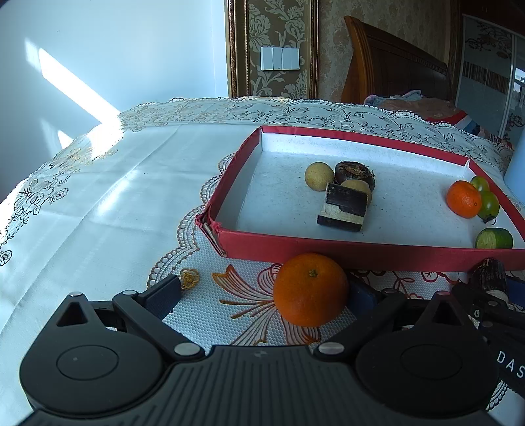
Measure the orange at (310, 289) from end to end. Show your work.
Actual size ≈ 4.1 cm
Edge pixels: (300, 327), (320, 254)
Size in the image = √((320 - 300)² + (327 - 254)²) = 76 px
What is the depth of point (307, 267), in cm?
12.8
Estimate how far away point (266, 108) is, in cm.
48.2
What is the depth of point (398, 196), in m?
0.233
